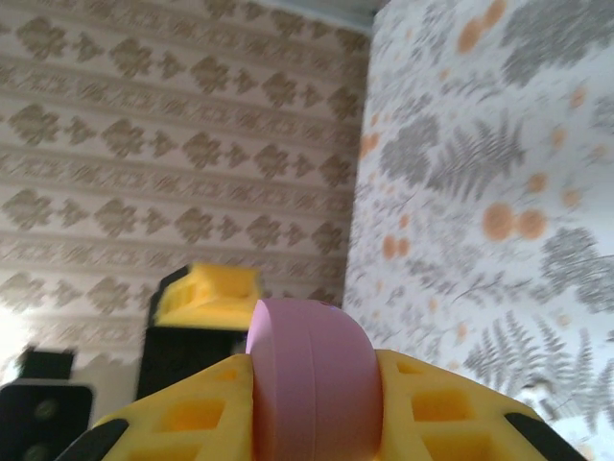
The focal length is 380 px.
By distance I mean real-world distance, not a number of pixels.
[request] How far would I have to move to get from pixel (182, 291) to pixel (177, 216) in a straight line?
[reply] 557mm
[request] pixel (173, 119) vs pixel (549, 282), which is further away
[reply] Pixel (173, 119)
[request] For this image, determine the depth of pixel (177, 216).
[reply] 702mm
[request] How far is pixel (576, 257) to pixel (549, 282)?
[reply] 32mm
[request] How do pixel (571, 268) and pixel (500, 54) compare, which is closer to the camera?
[reply] Pixel (571, 268)
[request] How far away does pixel (576, 257) sit from the point where this was shot?
[reply] 309mm
[request] does pixel (182, 291) sit further than 300mm away from the lens
Answer yes or no.
[reply] No
